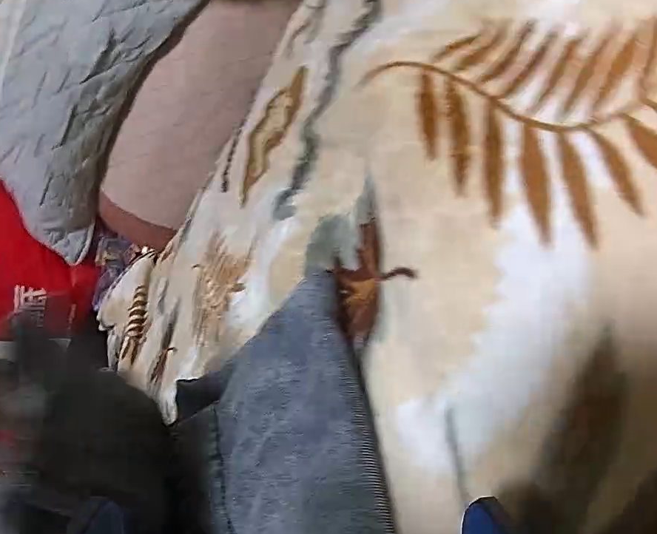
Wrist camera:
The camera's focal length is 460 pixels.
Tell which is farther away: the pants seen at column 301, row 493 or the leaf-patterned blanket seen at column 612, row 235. pants
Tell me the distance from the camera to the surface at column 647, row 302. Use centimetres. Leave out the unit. 10.6
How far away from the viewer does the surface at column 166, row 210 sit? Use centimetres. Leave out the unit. 75.3
